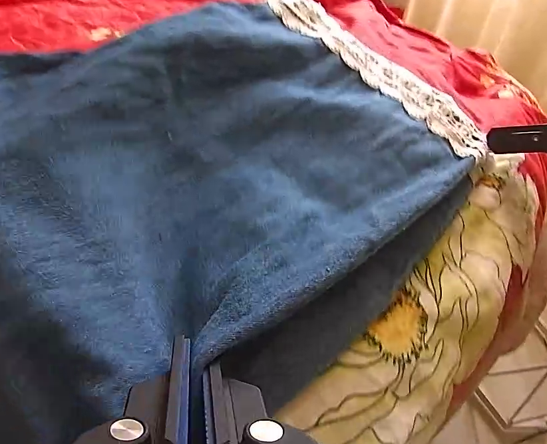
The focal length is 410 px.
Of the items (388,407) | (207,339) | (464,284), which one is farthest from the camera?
(464,284)

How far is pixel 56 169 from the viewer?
5.28 inches

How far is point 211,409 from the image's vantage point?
85 millimetres

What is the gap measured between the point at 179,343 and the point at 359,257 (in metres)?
0.079

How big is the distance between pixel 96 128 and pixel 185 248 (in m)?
0.065

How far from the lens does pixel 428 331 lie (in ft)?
0.558

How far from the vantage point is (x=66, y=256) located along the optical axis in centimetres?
11.6

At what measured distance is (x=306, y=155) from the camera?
194 millimetres

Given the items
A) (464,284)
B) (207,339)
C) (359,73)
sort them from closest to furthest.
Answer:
(207,339) → (464,284) → (359,73)

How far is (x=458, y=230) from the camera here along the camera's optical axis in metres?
0.217

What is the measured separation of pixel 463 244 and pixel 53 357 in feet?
0.672

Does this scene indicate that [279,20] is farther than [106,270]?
Yes

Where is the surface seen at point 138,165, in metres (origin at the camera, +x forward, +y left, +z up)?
(0.159, 0.054, 0.024)

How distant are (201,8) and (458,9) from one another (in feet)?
4.841

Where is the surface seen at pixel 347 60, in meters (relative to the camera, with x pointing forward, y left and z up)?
(0.268, -0.055, 0.112)

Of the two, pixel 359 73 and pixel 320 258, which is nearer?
pixel 320 258

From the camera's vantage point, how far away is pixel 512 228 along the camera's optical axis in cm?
23.3

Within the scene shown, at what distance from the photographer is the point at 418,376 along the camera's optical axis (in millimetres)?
157

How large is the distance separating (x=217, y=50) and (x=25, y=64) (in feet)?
0.346

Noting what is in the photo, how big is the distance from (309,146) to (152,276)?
10.4cm

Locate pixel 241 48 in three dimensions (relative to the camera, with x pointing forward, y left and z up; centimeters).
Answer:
(21.8, 1.5, 9.9)

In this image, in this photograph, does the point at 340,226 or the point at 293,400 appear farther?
the point at 340,226

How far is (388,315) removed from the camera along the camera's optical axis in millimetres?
168
